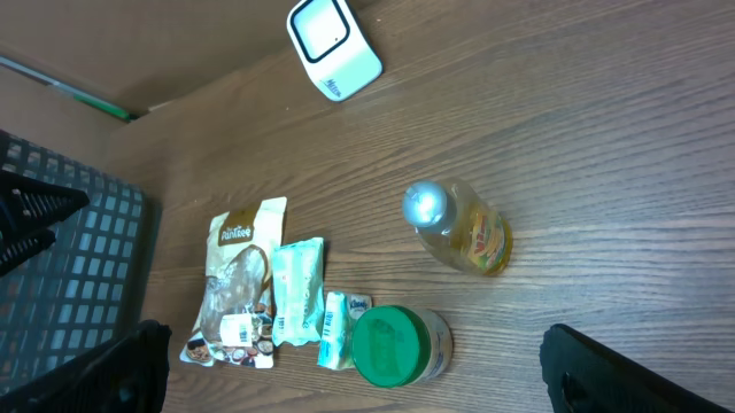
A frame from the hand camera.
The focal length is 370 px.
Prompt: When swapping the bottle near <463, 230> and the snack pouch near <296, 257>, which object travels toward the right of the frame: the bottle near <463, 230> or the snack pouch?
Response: The snack pouch.

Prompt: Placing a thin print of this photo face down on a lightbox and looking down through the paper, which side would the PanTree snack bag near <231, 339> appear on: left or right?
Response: Right.

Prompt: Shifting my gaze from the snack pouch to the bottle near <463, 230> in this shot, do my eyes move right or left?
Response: Right.

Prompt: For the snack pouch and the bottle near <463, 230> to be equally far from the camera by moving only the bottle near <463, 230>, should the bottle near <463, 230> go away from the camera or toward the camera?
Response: Away from the camera.

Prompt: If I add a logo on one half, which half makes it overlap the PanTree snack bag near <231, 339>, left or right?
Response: Left.

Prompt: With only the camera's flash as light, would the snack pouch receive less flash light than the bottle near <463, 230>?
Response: Yes.

